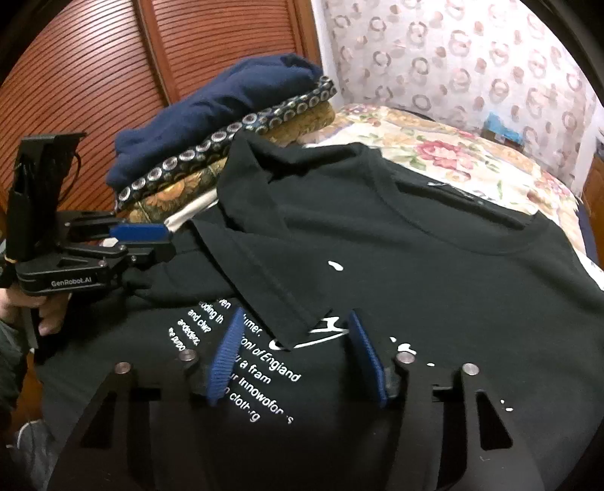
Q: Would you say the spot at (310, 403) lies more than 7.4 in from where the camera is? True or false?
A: false
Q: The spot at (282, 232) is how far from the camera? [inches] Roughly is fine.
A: 7
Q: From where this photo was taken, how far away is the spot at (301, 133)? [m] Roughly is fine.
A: 0.27
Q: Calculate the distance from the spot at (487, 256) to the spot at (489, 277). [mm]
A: 20
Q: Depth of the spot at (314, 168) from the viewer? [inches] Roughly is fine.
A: 9
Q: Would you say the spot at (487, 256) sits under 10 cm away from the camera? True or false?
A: false
